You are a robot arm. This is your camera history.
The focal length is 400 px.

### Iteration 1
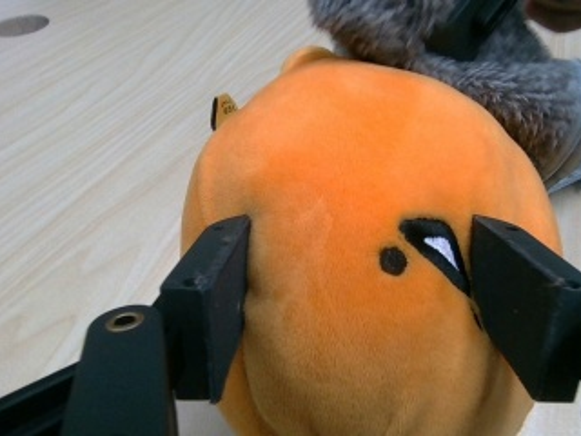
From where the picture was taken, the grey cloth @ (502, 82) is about 13 centimetres away.
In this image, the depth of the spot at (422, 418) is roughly 8 centimetres.

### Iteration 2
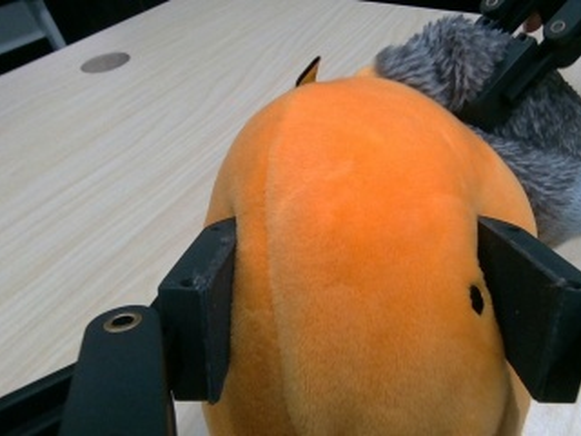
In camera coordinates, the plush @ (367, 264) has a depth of 8 centimetres.
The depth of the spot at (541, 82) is 15 centimetres.
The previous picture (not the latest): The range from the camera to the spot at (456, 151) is 9 centimetres.
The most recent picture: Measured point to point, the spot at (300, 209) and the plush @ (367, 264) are 2 centimetres apart.
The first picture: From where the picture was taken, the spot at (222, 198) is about 9 centimetres away.
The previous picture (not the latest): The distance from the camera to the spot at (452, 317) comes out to 8 centimetres.
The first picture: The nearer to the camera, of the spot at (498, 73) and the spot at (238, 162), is the spot at (238, 162).
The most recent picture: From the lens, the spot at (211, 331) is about 7 centimetres away.
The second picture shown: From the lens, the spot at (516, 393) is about 8 centimetres away.
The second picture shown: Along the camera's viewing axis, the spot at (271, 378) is 8 centimetres out.
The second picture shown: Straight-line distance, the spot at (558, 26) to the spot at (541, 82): 2 centimetres.
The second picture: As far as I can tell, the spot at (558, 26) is 14 centimetres from the camera.
